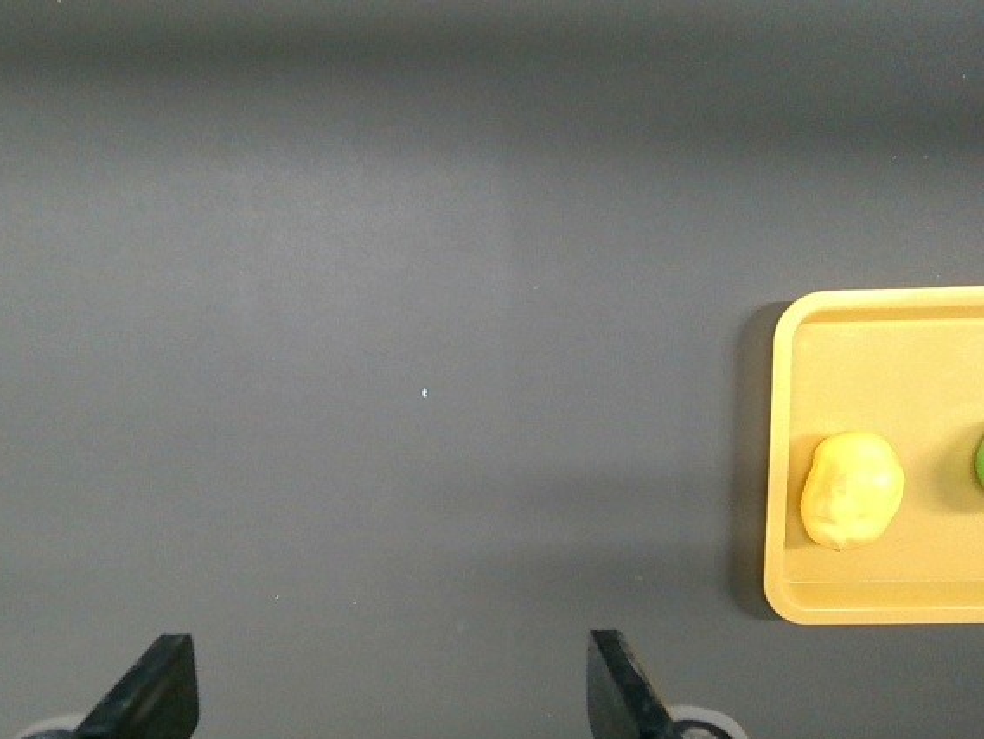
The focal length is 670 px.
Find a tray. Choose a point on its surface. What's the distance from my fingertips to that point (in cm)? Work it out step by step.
Where the fingertips would meet: pixel (393, 676), depth ≈ 16.4 cm
Tray: pixel (882, 362), depth ≈ 52.4 cm
Ahead = object depth - fingertip depth = 52.4 - 16.4 = 36.0 cm
Right of the fingertips ≈ 36.3 cm
Down from the fingertips ≈ -11.0 cm
Distance = sqrt(ahead^2 + right^2 + down^2) = sqrt(36.0^2 + 36.3^2 + (-11.0)^2) = 52.3 cm
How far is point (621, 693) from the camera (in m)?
0.121
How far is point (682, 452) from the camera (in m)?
0.542
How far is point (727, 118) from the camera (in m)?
0.507
